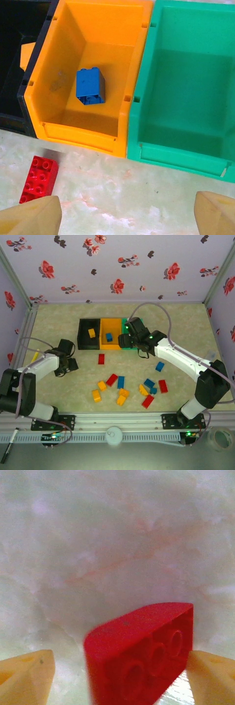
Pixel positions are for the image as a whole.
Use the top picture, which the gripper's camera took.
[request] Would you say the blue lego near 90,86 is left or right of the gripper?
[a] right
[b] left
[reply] b
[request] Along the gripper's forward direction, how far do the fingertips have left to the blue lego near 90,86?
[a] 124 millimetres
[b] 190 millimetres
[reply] b
